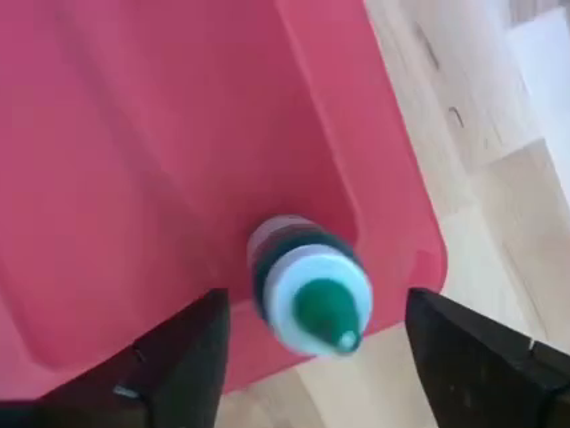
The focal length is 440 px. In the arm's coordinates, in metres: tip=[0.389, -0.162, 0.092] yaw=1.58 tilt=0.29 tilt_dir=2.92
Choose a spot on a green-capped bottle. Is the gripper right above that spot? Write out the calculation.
Green-capped bottle: at (309, 296)
Going straight down, the gripper lands at: (328, 313)
Error right in the image ≈ -0.004 m
Error up in the image ≈ 0.004 m
Image right, in the arm's axes = (cos(yaw), sin(yaw)) = (cos(1.58), sin(1.58)) = (-0.009, 1.000)
Image up, in the arm's axes = (-sin(yaw), cos(yaw)) = (-1.000, -0.009)
Move = error right * image right + error up * image up = -0.004 * (-0.009, 1.000) + 0.004 * (-1.000, -0.009) = (-0.004, -0.004) m
Goal = tip + move = (0.389, -0.162) + (-0.004, -0.004) = (0.385, -0.166) m
Distance to move = sqrt((-0.004)^2 + (-0.004)^2) = 0.006 m
Lined up (within 0.02 m)? 0.006 < 0.02, so yes
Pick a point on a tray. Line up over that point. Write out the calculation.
Tray: at (63, 174)
Going straight down, the gripper lands at: (328, 313)
Error right in the image ≈ -0.105 m
Error up in the image ≈ 0.041 m
Image right, in the arm's axes = (cos(yaw), sin(yaw)) = (cos(1.58), sin(1.58)) = (-0.009, 1.000)
Image up, in the arm's axes = (-sin(yaw), cos(yaw)) = (-1.000, -0.009)
Move = error right * image right + error up * image up = -0.105 * (-0.009, 1.000) + 0.041 * (-1.000, -0.009) = (-0.040, -0.105) m
Goal = tip + move = (0.389, -0.162) + (-0.040, -0.105) = (0.349, -0.267) m
Distance to move = sqrt((-0.040)^2 + (-0.105)^2) = 0.112 m
Lined up already (within 0.02 m)? 0.112 >= 0.02, so no
